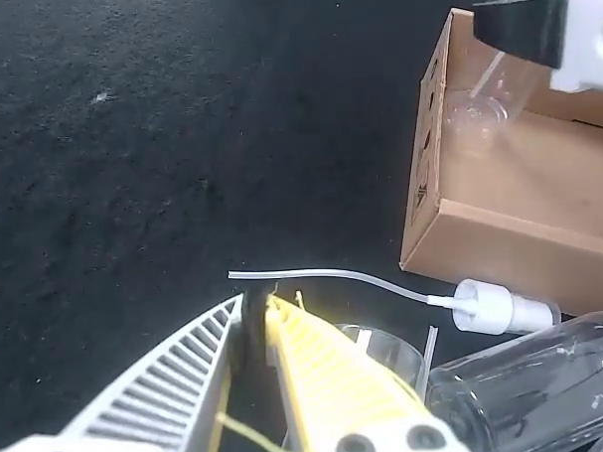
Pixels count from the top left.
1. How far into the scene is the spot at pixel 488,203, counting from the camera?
About 25.7 cm
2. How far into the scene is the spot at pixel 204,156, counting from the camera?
About 26.4 cm
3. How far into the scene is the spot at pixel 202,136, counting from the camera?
About 27.2 cm
